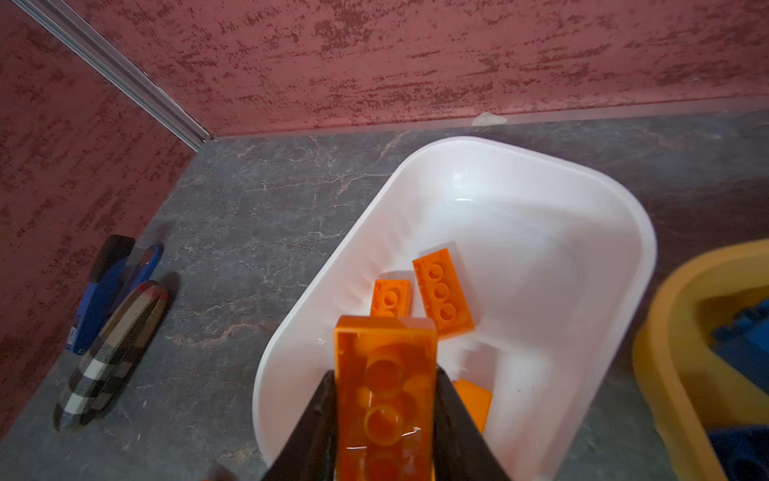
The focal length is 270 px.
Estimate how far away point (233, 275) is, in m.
0.336
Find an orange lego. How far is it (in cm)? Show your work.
Pixel: (385, 349)
Opposite edges: (337, 398), (433, 398)
Size in pixels = 433 − 337 = 96 px
True size ≈ 2.9 cm
Distance = focal length × true size / size in pixels = 270 × 2.9 / 96 = 8.2 cm
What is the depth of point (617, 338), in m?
0.122
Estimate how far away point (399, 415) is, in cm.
7.9
